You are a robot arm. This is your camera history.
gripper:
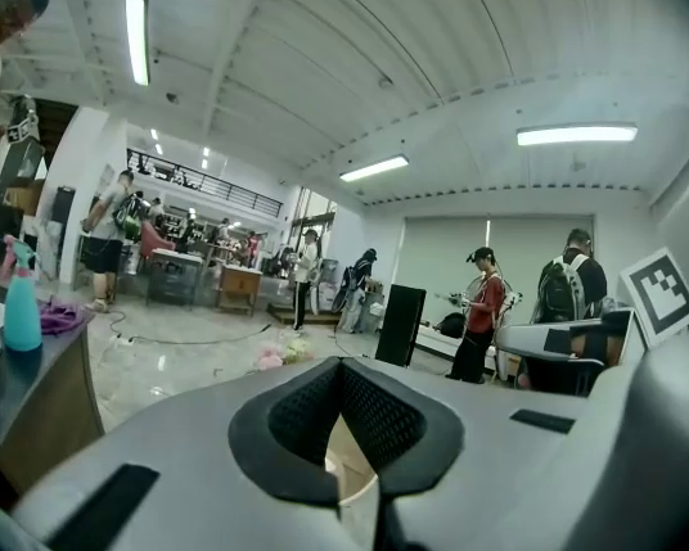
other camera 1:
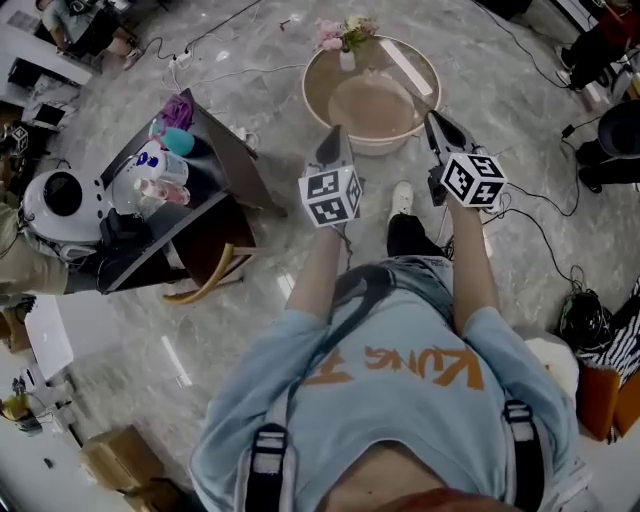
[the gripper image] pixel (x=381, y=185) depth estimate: 3.46 m
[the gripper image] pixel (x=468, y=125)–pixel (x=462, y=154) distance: 0.55 m
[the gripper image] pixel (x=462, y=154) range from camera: 2.03 m
